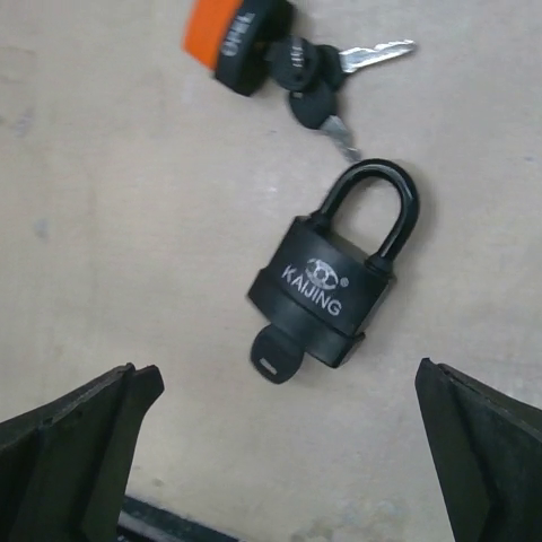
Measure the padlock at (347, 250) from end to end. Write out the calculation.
Physical span ≈ 12.0 cm
Edge pixels: (264, 377), (401, 168)
Span in the image = √((401 − 264)² + (377 − 168)²) = 250 px
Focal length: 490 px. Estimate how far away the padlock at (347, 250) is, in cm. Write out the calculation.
Distance from the camera = focal length × physical span ÷ span in the image = 490 × 12.0 ÷ 250 = 23.5 cm
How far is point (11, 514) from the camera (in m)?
0.076
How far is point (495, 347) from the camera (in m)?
0.211
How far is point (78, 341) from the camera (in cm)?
33.4
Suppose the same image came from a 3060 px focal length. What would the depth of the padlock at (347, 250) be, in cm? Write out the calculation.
Distance from the camera = focal length × physical span ÷ span in the image = 3060 × 12.0 ÷ 250 = 146.9 cm
